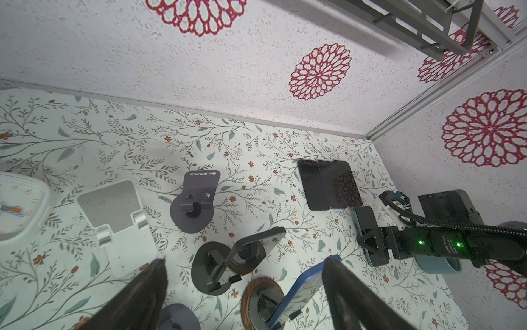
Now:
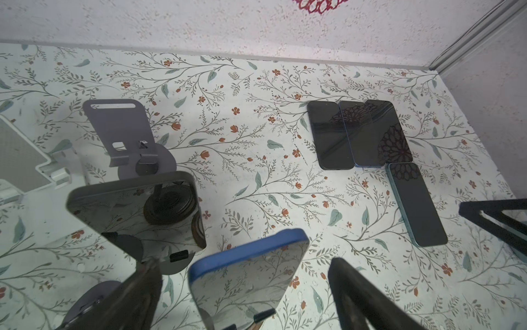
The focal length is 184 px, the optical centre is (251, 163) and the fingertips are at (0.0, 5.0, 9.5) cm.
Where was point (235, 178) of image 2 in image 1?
[255, 217]
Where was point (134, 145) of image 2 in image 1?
[200, 196]
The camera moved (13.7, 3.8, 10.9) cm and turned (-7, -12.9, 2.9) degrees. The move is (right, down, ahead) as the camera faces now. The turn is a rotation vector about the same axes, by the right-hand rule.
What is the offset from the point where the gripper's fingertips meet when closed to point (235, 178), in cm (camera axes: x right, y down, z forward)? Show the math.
Same point in image 1: (255, 217)
Lens distortion: small
Corrected for the turn = (255, 217) rotated by (7, 12.9, -2.9) degrees = (299, 193)
Parallax in x = 299 - 235 = 64 px
Pixels from centre = 299 - 251 = 48 px
Depth = (focal length * move right - pixels from centre * move ahead) / parallax = (184 * 13.7 - 48 * 10.9) / 64 = (2520.8 - 523.2) / 64 = 1997.6 / 64 = 31.2 cm
Right of the camera: about -2.6 cm
Down from the camera: about 2.4 cm
Offset = (right, down, depth) - fingertips = (-2.6, 2.4, 31.2) - (0.0, 5.0, 9.5) = (-2.6, -2.6, 21.7) cm
Between the fingers? no
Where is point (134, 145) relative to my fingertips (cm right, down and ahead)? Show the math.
Same point in image 1: (200, 196)
Lens distortion: small
Corrected for the turn = (200, 196) rotated by (7, 12.9, -2.9) degrees = (244, 174)
Parallax in x = 244 - 134 = 110 px
Pixels from centre = 244 - 251 = -7 px
Depth = (focal length * move right - pixels from centre * move ahead) / parallax = (184 * 13.7 - (-7) * 10.9) / 110 = (2520.8 - (-76.3)) / 110 = 2597.1 / 110 = 23.6 cm
Right of the camera: about -14.8 cm
Down from the camera: about -2.2 cm
Offset = (right, down, depth) - fingertips = (-14.8, -2.2, 23.6) - (0.0, 5.0, 9.5) = (-14.8, -7.2, 14.1) cm
Between the fingers? no
